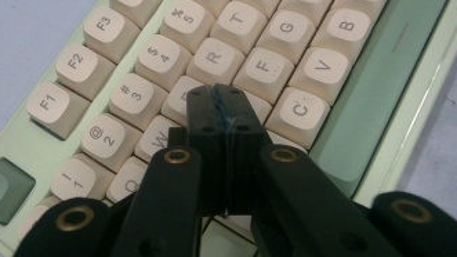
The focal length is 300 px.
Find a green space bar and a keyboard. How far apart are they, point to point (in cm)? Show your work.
Green space bar: at (347, 143), depth ~ 9.9 cm
Keyboard: at (330, 37), depth ~ 11.0 cm
Offset across the image ~ 3.8 cm
Depth offset = 11.0 - 9.9 = 1.1 cm
Distance = sqrt(offset across the image**2 + depth offset**2) = sqrt(3.8**2 + 1.1**2) = 4.0 cm
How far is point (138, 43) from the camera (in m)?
0.126
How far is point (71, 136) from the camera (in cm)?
11.9
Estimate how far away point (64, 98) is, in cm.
11.4
